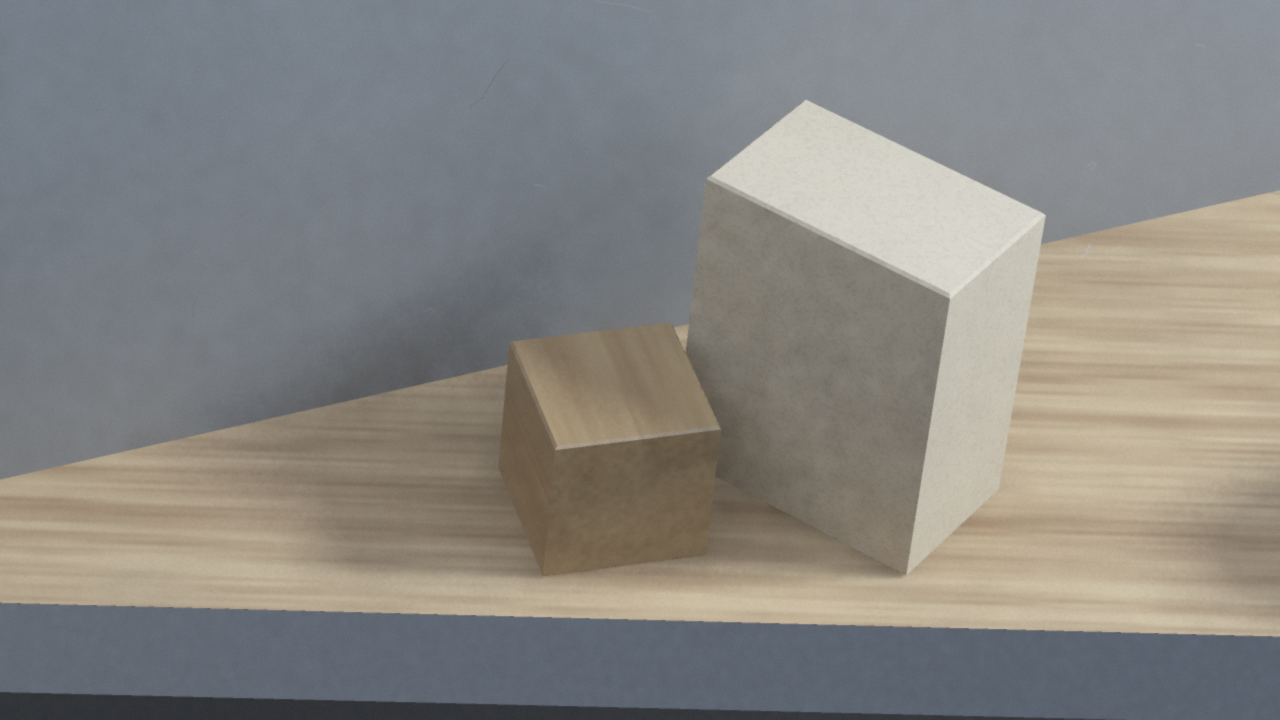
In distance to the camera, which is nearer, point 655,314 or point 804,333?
point 804,333

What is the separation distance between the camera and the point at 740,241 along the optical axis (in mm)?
1191

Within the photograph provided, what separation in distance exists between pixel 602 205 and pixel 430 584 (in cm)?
11.0

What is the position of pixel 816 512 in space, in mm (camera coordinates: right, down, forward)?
(43, 37, 1221)

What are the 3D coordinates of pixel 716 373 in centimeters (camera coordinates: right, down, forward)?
(1.8, 0.3, 121.8)

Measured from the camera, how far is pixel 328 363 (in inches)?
48.71

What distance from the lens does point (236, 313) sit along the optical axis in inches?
47.78

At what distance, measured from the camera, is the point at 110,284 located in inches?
46.88

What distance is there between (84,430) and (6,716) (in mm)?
459

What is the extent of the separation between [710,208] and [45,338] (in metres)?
0.160

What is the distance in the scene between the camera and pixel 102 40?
114.5 centimetres

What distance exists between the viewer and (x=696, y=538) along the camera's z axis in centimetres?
120.9

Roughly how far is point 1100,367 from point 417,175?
0.191m

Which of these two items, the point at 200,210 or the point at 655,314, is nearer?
the point at 200,210

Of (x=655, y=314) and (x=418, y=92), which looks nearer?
(x=418, y=92)

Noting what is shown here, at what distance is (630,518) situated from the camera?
1199mm

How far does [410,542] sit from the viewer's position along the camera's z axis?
1.209 meters
